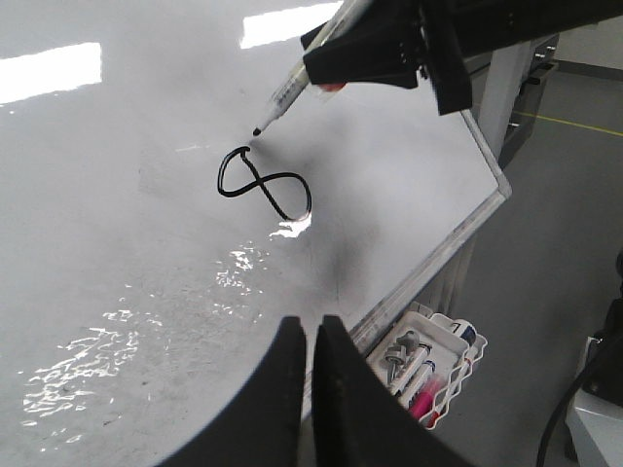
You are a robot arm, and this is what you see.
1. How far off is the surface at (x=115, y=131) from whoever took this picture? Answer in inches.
11.7 inches
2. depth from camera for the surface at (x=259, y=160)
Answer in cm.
37.0 centimeters
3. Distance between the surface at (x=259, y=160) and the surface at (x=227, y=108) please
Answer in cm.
4.5 centimeters
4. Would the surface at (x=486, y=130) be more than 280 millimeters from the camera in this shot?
yes
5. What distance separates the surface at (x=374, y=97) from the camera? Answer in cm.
49.8 centimeters
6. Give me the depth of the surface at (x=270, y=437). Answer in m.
0.066 meters
